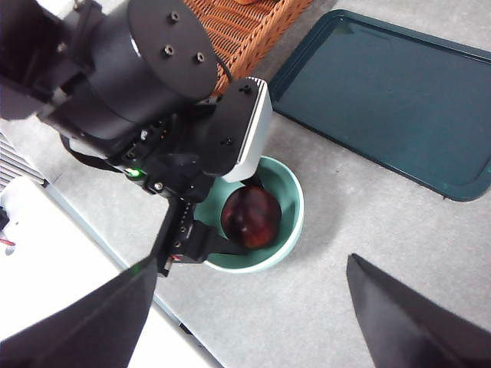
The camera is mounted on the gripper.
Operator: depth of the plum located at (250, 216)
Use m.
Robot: Approximately 0.312 m.
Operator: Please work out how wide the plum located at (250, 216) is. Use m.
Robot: Approximately 0.057 m.
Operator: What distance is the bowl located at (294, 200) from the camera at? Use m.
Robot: Approximately 0.328 m.
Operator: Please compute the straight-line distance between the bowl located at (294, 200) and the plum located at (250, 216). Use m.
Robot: Approximately 0.046 m.
